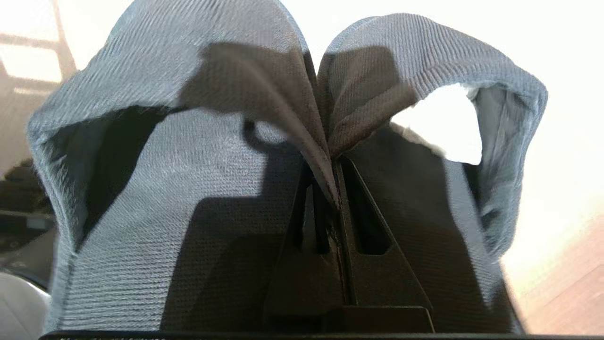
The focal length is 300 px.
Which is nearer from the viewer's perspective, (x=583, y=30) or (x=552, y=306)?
(x=583, y=30)

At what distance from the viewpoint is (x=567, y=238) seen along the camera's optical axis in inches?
20.38

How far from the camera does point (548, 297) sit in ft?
1.865

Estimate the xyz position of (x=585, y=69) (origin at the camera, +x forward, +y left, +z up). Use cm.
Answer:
(40.8, -38.8, 13.7)

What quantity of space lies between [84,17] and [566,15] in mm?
614

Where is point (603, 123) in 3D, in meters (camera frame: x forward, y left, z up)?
(0.438, -0.442, 0.068)

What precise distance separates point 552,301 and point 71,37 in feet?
2.980

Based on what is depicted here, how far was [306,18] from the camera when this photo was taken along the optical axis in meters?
0.381

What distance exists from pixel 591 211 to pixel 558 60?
0.896 ft

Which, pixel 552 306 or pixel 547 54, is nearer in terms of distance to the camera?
pixel 547 54

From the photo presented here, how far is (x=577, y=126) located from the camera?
17.30 inches

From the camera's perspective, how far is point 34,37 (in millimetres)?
388

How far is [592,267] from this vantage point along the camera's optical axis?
542 mm

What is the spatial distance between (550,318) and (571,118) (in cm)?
41.7

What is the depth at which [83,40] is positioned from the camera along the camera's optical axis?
1.279 ft

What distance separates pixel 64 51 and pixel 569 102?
2.287 feet

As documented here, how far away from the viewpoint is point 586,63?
40.5 centimetres

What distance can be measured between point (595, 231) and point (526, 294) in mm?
161

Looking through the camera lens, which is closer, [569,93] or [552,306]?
[569,93]

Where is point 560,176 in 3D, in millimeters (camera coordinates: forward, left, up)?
(470, -408, -11)

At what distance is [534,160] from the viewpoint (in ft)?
1.503
